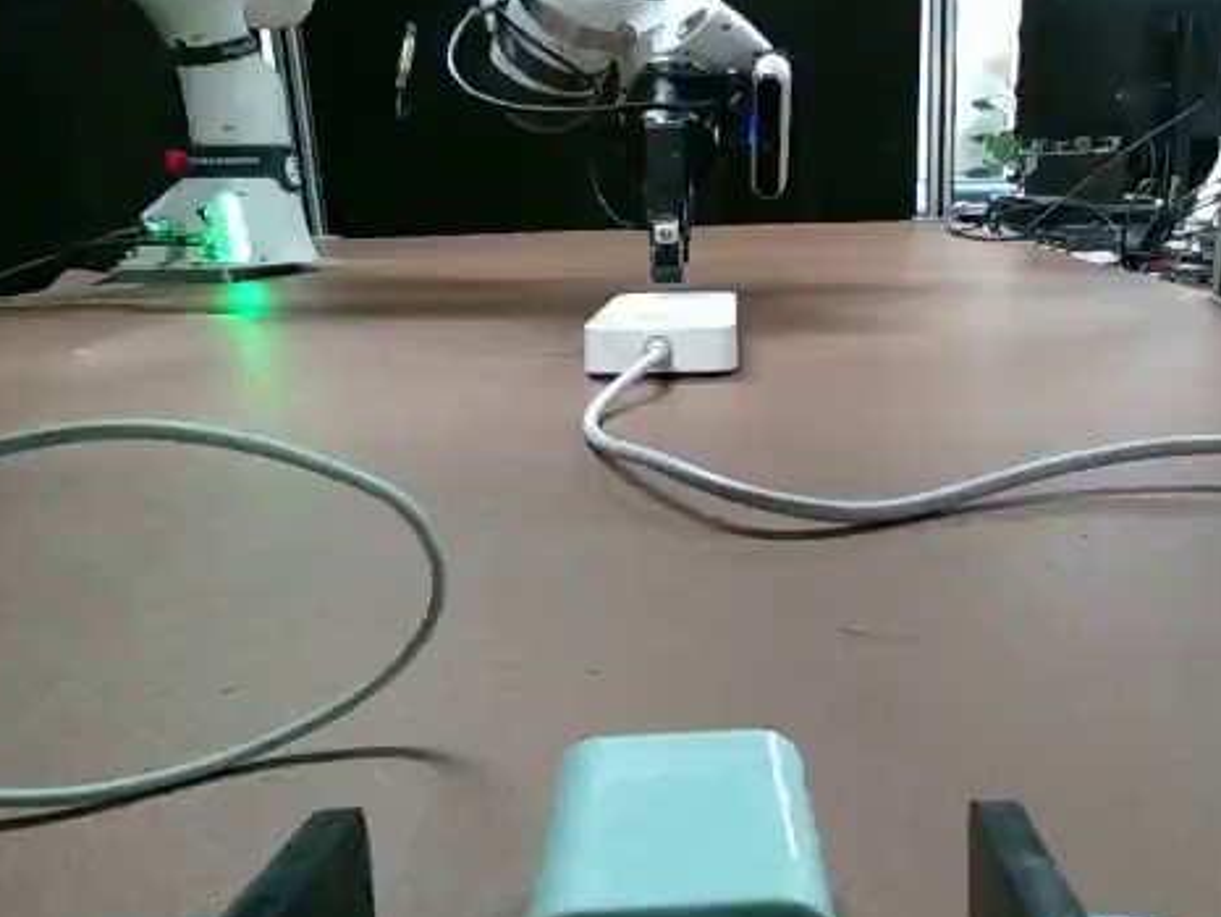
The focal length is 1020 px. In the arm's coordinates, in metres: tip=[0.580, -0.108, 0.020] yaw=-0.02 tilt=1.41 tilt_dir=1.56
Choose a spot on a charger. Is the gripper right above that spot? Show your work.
Charger: at (682, 873)
Where the gripper would land: (678, 810)
Error right in the image ≈ 0.002 m
Error up in the image ≈ -0.018 m
Image right, in the arm's axes = (cos(yaw), sin(yaw)) = (cos(-0.02), sin(-0.02)) = (1.000, -0.020)
Image up, in the arm's axes = (-sin(yaw), cos(yaw)) = (0.020, 1.000)
Move = error right × image right + error up × image up = 0.002 × (1.000, -0.020) + (-0.018) × (0.020, 1.000) = (0.002, -0.018) m
Target = tip + move = (0.580, -0.108) + (0.002, -0.018) = (0.582, -0.126) m
Distance to move = √(0.002² + (-0.018)²) = 0.018 m
Lined up (within 0.02 m)? 0.018 < 0.02, so yes
